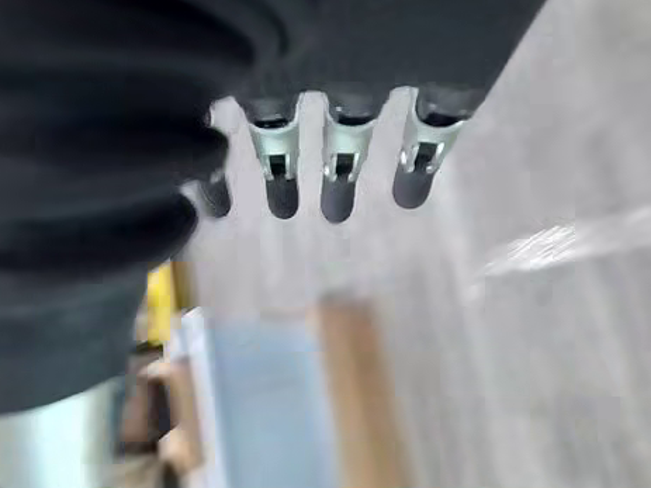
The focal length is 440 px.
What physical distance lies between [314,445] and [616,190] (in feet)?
2.758

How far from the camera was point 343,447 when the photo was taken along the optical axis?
1.113 m

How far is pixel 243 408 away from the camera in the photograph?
3.289ft

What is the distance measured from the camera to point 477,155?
32.78 inches

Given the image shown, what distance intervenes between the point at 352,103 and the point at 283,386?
1.039m

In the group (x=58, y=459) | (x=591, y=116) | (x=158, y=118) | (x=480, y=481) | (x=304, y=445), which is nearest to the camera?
(x=158, y=118)

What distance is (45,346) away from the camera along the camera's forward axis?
0.087 meters

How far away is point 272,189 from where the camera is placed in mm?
178

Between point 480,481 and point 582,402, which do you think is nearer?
point 582,402

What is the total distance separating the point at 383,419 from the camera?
1.080 m

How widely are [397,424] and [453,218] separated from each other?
501mm

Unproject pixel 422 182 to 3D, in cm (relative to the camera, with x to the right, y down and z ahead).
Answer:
(3.3, -2.1, 15.8)

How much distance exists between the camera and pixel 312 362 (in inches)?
44.65

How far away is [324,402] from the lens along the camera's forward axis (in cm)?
113.3

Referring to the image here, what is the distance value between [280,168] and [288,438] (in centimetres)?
103.4

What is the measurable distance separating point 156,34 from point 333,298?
116.8cm

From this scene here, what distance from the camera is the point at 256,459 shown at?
1001 mm

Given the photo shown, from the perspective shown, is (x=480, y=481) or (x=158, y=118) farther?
(x=480, y=481)

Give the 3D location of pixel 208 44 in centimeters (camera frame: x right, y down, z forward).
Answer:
(-1.6, -2.8, 6.1)

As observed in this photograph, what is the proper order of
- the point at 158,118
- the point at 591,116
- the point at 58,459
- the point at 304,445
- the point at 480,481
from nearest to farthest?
1. the point at 158,118
2. the point at 58,459
3. the point at 591,116
4. the point at 480,481
5. the point at 304,445

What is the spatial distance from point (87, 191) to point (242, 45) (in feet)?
0.106

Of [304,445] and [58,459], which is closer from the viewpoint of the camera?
[58,459]

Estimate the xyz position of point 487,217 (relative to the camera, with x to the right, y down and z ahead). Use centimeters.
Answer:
(28.5, -4.6, 82.4)
